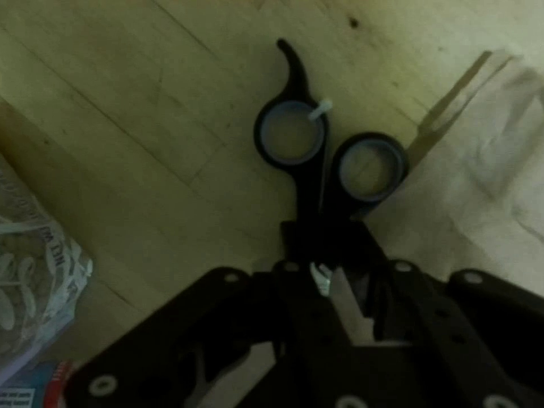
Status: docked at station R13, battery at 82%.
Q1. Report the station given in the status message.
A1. Station R13

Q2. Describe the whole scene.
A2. A pair of black-handled scissors lies on a pale wooden surface, partly hidden by the dark gripper at the bottom. Crumpled brown paper is on the right, and a clear printed plastic package is at the left edge. The lighting is dim.

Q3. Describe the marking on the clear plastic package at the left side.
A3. It has pale printed lettering and line designs on it.

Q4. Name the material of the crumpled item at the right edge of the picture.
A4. It looks like brown paper.

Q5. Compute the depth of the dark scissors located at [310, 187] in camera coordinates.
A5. Approximately 16.4 centimetres.

